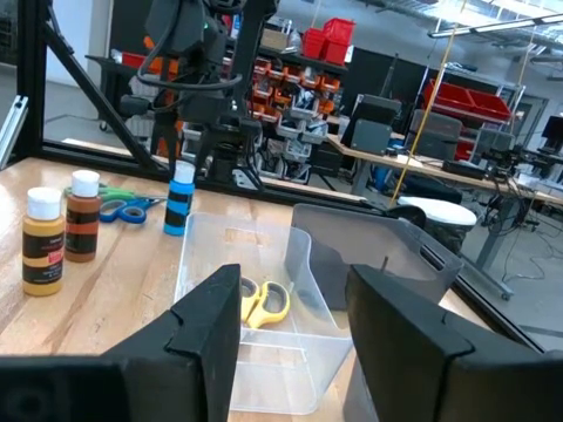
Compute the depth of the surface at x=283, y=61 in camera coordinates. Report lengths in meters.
It's 2.248 meters away.

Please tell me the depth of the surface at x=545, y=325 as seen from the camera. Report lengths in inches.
I'd say 98.4 inches.

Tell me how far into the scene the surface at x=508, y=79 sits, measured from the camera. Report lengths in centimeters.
480.4 centimeters, roughly.

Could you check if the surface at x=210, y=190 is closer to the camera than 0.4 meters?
No.

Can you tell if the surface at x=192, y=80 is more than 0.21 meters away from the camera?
Yes.

